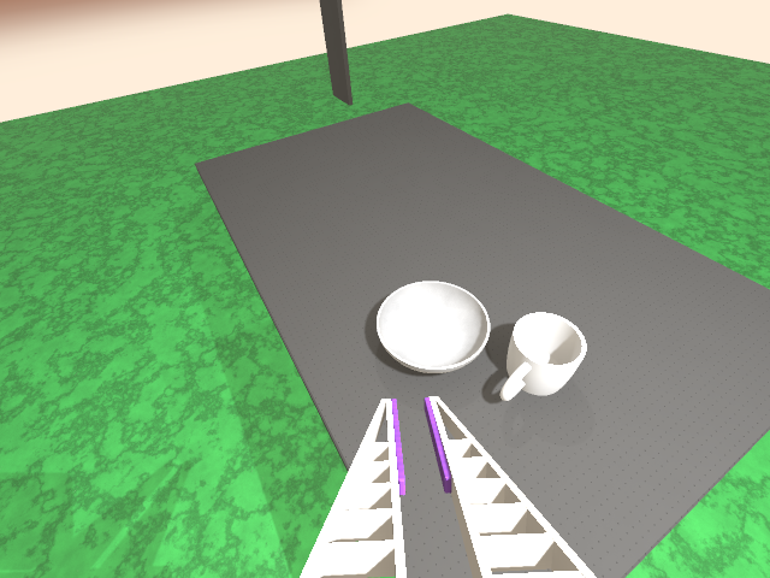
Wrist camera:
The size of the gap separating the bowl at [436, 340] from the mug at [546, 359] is 2.3 centimetres.
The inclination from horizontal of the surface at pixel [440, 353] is 1°.
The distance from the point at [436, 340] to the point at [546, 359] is 13.1 centimetres.
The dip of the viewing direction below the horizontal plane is 46°.
